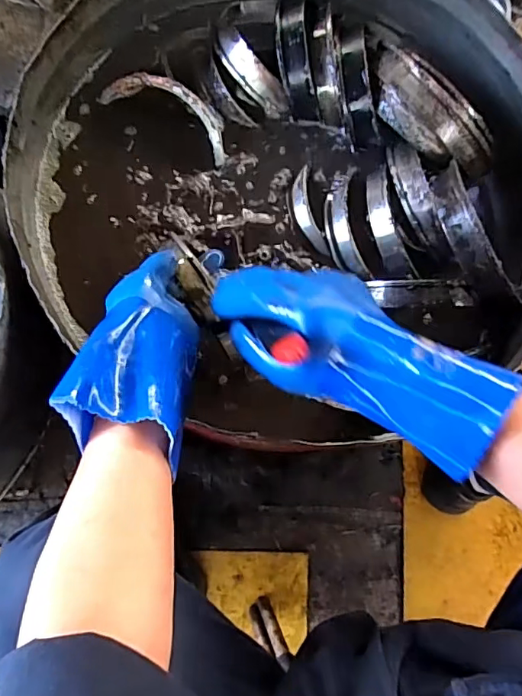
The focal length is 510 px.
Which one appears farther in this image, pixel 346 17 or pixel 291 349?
pixel 346 17

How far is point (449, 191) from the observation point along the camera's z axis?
0.529 meters

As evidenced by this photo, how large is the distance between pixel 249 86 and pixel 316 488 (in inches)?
23.86

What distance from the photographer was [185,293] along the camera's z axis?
1.659ft

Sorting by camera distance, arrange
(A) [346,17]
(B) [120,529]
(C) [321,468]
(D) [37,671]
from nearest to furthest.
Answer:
1. (D) [37,671]
2. (B) [120,529]
3. (A) [346,17]
4. (C) [321,468]

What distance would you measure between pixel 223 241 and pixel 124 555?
1.229 ft

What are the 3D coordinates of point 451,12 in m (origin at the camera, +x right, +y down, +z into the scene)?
(0.222, -0.391, 0.595)

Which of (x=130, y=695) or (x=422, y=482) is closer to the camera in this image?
(x=130, y=695)

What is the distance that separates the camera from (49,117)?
1.911 ft

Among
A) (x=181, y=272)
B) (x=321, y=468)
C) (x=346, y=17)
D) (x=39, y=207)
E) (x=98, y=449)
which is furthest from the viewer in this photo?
(x=321, y=468)

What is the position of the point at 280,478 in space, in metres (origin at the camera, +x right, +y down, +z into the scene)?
(0.032, 0.214, 0.839)

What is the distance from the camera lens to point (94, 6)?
54.6cm

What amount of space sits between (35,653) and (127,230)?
0.432 metres

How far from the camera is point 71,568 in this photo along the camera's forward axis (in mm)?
303

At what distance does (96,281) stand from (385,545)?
24.68 inches

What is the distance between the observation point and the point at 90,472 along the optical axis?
0.355m

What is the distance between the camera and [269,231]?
596 millimetres

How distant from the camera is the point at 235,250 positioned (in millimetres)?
590

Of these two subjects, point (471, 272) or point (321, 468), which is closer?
point (471, 272)

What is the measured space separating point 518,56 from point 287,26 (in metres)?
0.262

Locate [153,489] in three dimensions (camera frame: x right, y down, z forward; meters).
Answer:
(-0.074, 0.096, 0.348)

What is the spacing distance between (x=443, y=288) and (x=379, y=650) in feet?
1.126

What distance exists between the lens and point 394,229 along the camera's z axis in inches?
22.45
